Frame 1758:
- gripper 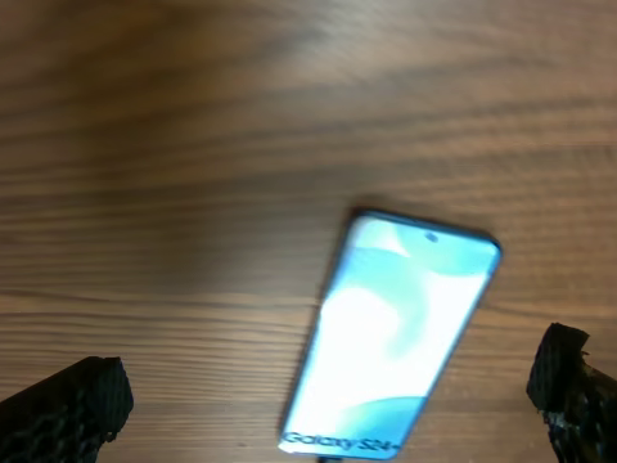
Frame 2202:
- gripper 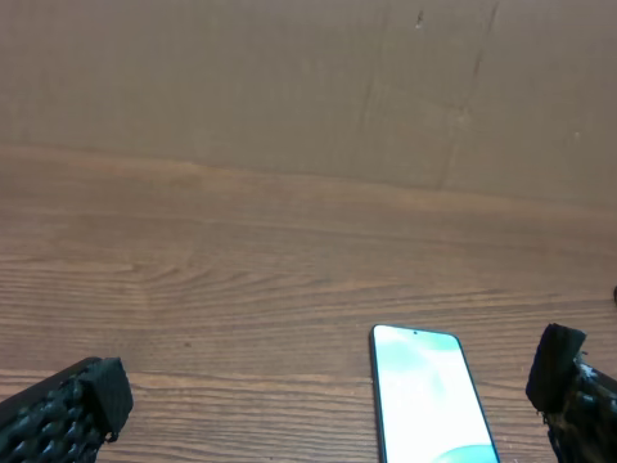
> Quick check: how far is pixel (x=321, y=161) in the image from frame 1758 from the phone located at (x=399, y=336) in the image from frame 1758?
9.9 centimeters.
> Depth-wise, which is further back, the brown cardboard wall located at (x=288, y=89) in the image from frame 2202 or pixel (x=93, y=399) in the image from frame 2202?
The brown cardboard wall located at (x=288, y=89) in the image from frame 2202.
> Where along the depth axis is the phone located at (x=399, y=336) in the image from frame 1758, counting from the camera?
21.2 centimeters.
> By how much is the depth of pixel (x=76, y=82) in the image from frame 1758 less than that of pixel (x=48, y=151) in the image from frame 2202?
40.7 centimeters.
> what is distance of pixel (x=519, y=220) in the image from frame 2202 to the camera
60.0 centimeters.
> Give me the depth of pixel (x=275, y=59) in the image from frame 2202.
54.6 centimeters.
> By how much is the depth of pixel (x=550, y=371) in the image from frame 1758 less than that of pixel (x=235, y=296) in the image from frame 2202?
27.7 centimeters.
